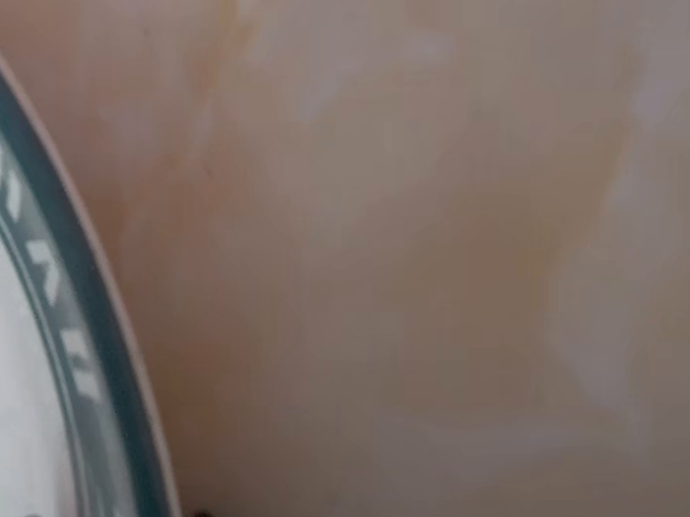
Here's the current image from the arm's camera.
The surface at (283, 97) lies at a distance from the surface at (396, 482) of about 5 centimetres.
Looking through the camera, the surface at (624, 96) is about 8 centimetres away.
The surface at (412, 161) has a depth from the camera of 8 centimetres.
The camera sees the surface at (177, 2) at a depth of 9 centimetres.
